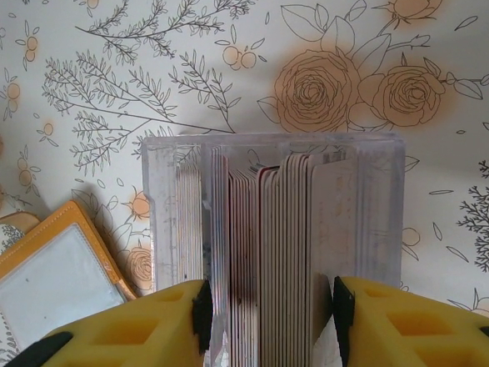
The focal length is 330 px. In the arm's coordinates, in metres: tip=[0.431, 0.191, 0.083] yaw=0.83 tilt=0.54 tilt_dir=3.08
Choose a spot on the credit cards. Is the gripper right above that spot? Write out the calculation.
Credit cards: pixel (275, 244)
Spot straight below the gripper: (273, 293)
Error right in the image ≈ 0.002 m
Error up in the image ≈ 0.014 m
Image right, in the arm's axes = (cos(yaw), sin(yaw)) = (cos(0.83), sin(0.83)) = (0.675, 0.738)
Image up, in the arm's axes = (-sin(yaw), cos(yaw)) = (-0.738, 0.675)
Move = error right × image right + error up × image up = 0.002 × (0.675, 0.738) + 0.014 × (-0.738, 0.675) = (-0.009, 0.011) m
Goal = tip + move = (0.431, 0.191) + (-0.009, 0.011) = (0.422, 0.202) m
Length of the move = √((-0.009)² + 0.011²) = 0.014 m
Lined up (within 0.02 m)? 0.014 < 0.02, so yes
